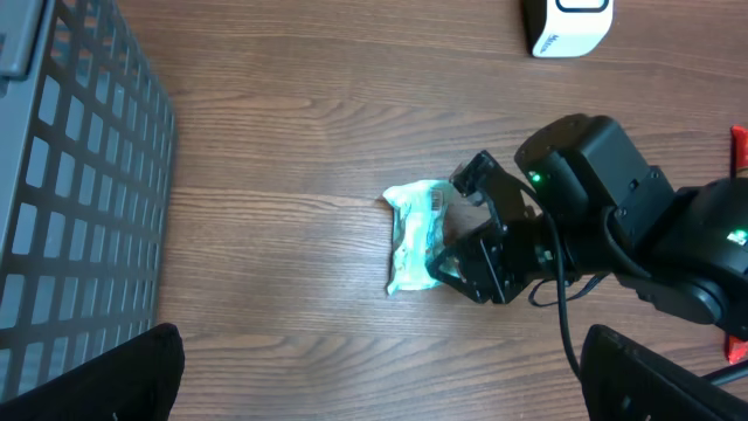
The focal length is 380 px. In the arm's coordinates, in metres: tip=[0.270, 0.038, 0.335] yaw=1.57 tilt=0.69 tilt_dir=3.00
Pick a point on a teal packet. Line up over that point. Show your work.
Teal packet: at (418, 199)
Spot straight below the gripper: (339, 307)
Gap right in the picture ~ 0.086 m
Gap up in the picture ~ 0.122 m
Picture right, in the arm's axes = (cos(yaw), sin(yaw)) = (cos(1.57), sin(1.57)) = (0.001, 1.000)
Picture up, in the arm's axes = (-sin(yaw), cos(yaw)) = (-1.000, 0.001)
Move = gap right * picture right + gap up * picture up = 0.086 * (0.001, 1.000) + 0.122 * (-1.000, 0.001) = (-0.122, 0.086) m
Goal = tip + move = (0.270, 0.038) + (-0.122, 0.086) = (0.148, 0.124) m
Length of the move = sqrt((-0.122)**2 + 0.086**2) = 0.149 m
Lined up already (within 0.02 m)? 0.149 >= 0.02, so no
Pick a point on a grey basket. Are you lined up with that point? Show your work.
Grey basket: at (87, 117)
Spot straight below the gripper: (339, 307)
Gap right in the picture ~ -0.174 m
Gap up in the picture ~ 0.124 m
Picture right, in the arm's axes = (cos(yaw), sin(yaw)) = (cos(1.57), sin(1.57)) = (0.001, 1.000)
Picture up, in the arm's axes = (-sin(yaw), cos(yaw)) = (-1.000, 0.001)
Move = gap right * picture right + gap up * picture up = -0.174 * (0.001, 1.000) + 0.124 * (-1.000, 0.001) = (-0.124, -0.174) m
Goal = tip + move = (0.270, 0.038) + (-0.124, -0.174) = (0.146, -0.136) m
Length of the move = sqrt((-0.124)**2 + (-0.174)**2) = 0.214 m
Lined up (within 0.02 m)? 0.214 >= 0.02, so no
